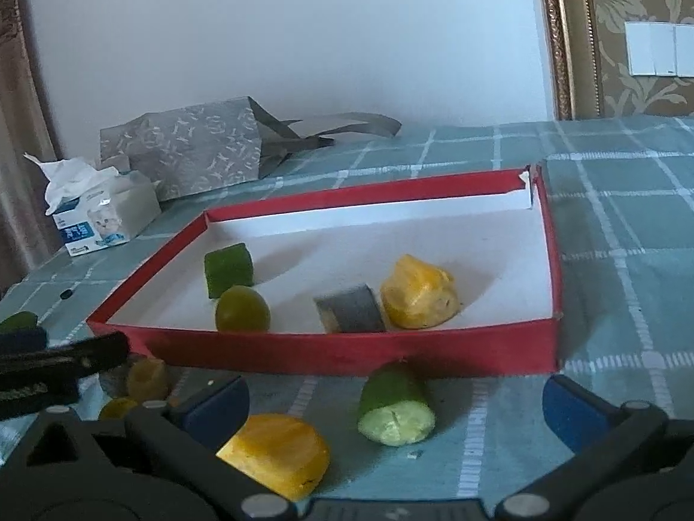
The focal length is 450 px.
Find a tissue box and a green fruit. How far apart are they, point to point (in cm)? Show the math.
Tissue box: pixel (104, 217), depth ≈ 48.4 cm
Green fruit: pixel (396, 414), depth ≈ 17.6 cm
Gap in the image plane ≈ 39.6 cm
Depth gap = 48.4 - 17.6 = 30.8 cm
Straight-line distance = sqrt(gap in the image plane^2 + depth gap^2) = sqrt(39.6^2 + 30.8^2) = 50.2 cm
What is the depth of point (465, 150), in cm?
53.6
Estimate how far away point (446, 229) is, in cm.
34.9
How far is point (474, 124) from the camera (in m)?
0.79
